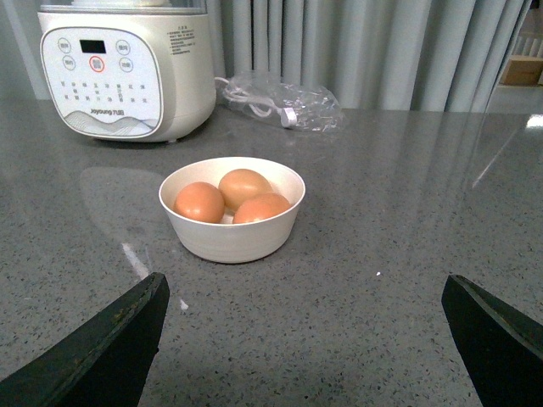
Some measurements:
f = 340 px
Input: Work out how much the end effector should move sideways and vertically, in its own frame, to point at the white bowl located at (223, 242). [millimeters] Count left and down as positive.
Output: 43, 73
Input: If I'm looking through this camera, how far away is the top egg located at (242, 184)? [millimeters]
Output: 296
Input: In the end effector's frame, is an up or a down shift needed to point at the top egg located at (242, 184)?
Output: down
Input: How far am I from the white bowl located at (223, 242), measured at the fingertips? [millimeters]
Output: 148
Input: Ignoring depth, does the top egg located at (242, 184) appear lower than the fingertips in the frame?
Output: no
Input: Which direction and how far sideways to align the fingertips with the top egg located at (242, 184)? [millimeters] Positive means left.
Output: 35
